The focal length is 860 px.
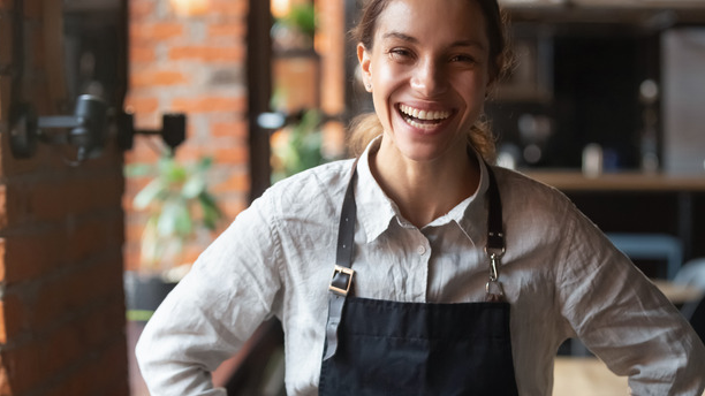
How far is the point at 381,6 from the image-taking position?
120 cm

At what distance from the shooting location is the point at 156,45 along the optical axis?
3285mm

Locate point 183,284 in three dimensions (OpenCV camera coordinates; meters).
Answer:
(-0.23, 0.12, 1.21)

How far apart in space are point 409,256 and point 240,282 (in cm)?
24

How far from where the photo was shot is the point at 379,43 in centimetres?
118

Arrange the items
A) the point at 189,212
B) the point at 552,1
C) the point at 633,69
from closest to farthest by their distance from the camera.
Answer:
the point at 189,212 < the point at 552,1 < the point at 633,69

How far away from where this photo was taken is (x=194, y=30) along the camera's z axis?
319 centimetres

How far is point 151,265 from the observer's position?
9.71 ft

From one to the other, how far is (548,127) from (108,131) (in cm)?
572

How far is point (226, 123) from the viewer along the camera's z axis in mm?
3150

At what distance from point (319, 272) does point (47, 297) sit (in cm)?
37

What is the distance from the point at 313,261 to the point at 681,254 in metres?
4.81

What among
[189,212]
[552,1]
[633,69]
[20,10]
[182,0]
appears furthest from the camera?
[633,69]

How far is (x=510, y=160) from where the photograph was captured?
5547mm

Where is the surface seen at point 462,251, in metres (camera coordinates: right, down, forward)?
(0.16, 0.08, 1.21)

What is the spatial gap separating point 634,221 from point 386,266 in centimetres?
481

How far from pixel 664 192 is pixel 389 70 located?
4.71m

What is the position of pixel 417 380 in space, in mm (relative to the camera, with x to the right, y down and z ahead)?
(90, 251, 1179)

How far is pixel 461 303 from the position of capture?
1189 mm

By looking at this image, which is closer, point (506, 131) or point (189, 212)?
point (189, 212)

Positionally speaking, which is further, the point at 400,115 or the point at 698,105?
the point at 698,105

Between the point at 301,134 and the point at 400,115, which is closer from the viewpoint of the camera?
the point at 400,115

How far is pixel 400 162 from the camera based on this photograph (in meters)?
1.27
